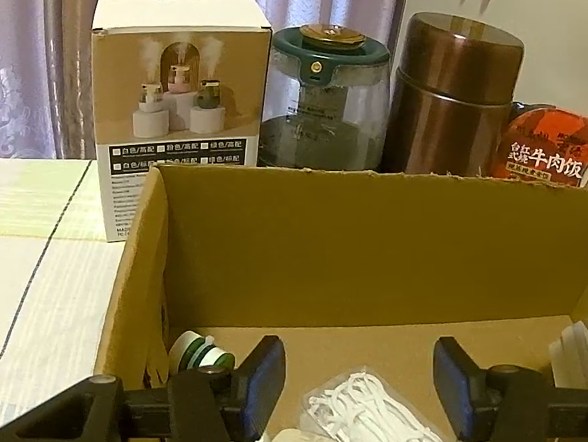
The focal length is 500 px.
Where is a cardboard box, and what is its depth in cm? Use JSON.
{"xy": [201, 48], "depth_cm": 32.3}
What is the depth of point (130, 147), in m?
0.34
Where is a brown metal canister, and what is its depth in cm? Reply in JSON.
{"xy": [454, 84], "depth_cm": 41.2}
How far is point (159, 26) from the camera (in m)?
0.31
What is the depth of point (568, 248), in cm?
35.5
